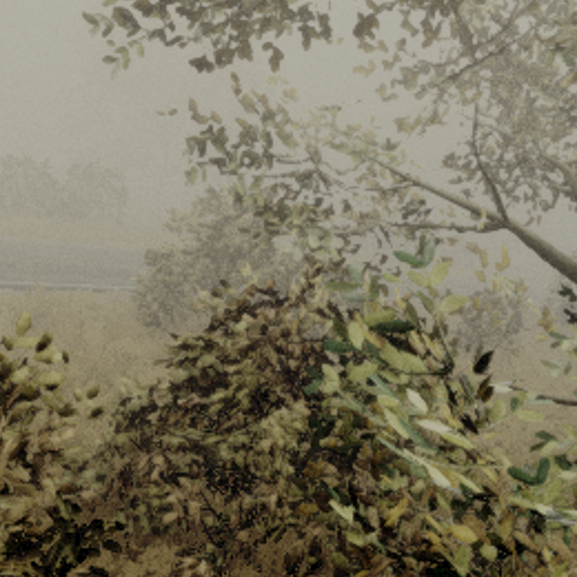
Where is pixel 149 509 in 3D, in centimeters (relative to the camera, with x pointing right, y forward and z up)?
(-120, 691, -204)

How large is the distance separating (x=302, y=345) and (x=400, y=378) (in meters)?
1.78

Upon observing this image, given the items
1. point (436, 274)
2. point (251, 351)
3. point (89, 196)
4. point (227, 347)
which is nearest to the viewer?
point (436, 274)

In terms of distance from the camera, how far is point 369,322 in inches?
141

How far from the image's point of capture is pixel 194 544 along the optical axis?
24.7 ft

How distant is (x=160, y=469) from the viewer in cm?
680

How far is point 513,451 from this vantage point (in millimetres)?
11635

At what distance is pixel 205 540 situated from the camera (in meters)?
7.62

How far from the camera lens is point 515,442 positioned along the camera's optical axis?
11589mm

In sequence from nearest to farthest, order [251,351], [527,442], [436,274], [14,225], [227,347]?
[436,274] → [227,347] → [251,351] → [527,442] → [14,225]

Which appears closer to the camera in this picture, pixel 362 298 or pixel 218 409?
pixel 362 298

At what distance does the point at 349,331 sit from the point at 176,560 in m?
4.38

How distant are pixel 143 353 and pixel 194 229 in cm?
345

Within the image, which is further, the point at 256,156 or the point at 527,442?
the point at 527,442

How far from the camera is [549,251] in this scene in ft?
23.8

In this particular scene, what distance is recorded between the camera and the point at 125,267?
23056mm

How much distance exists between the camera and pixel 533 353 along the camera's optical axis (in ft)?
66.0

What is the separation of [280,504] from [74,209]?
29.1 meters

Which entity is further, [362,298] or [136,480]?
[136,480]
